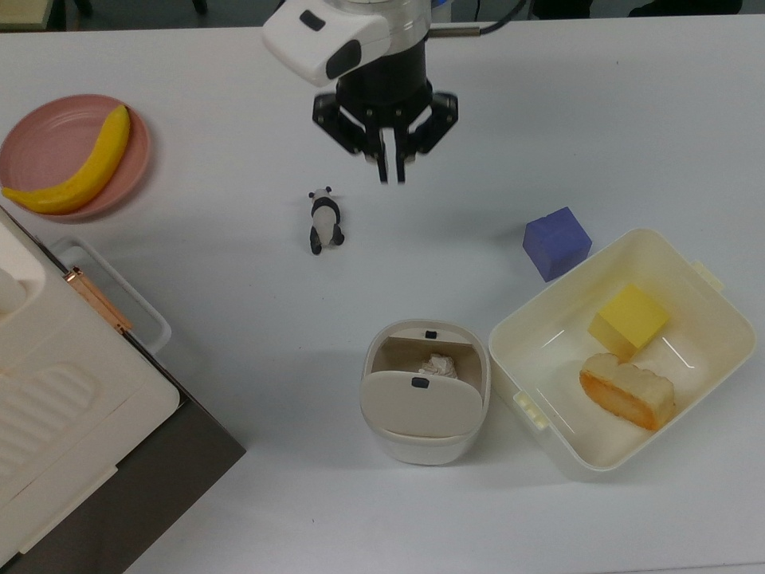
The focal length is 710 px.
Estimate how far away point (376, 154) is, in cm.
67.3
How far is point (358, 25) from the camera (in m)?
0.500
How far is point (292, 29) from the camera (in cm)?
51.0
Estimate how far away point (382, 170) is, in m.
0.695
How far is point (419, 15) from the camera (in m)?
0.527
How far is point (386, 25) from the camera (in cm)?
51.1
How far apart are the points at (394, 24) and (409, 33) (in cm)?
1.8
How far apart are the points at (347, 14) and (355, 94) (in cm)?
8.8
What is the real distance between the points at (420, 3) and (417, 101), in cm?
11.0
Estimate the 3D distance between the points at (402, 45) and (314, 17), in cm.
6.8
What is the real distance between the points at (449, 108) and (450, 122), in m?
0.013
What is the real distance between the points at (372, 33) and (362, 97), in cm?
7.9
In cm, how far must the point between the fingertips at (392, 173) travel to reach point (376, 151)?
4.9
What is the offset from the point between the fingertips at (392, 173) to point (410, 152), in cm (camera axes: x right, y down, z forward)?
2.1, -1.3, -4.4
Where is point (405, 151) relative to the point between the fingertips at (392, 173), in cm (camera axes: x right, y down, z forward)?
1.6, -1.4, -4.6
